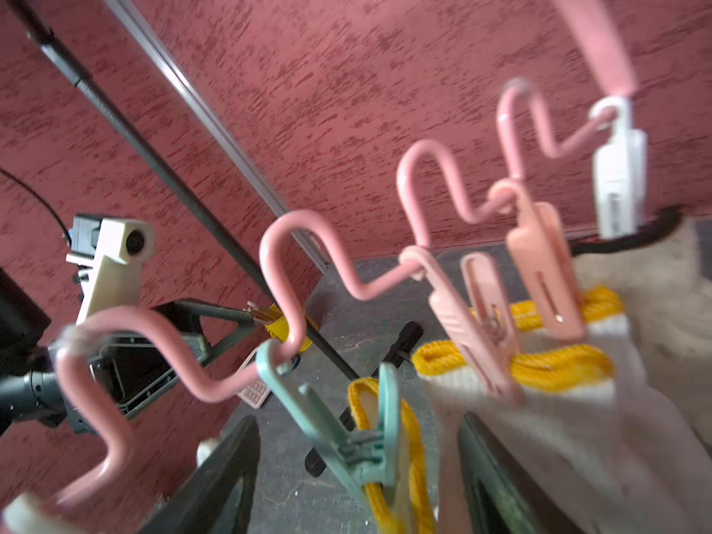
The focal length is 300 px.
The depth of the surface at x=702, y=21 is 33.9cm.
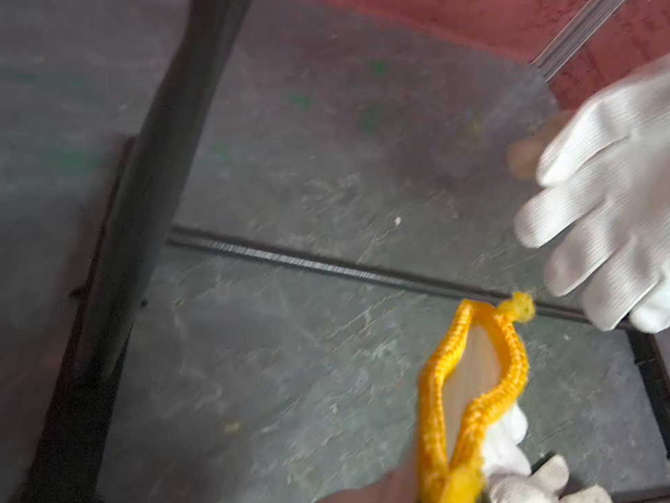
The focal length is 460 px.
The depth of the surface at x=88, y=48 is 40.0cm.
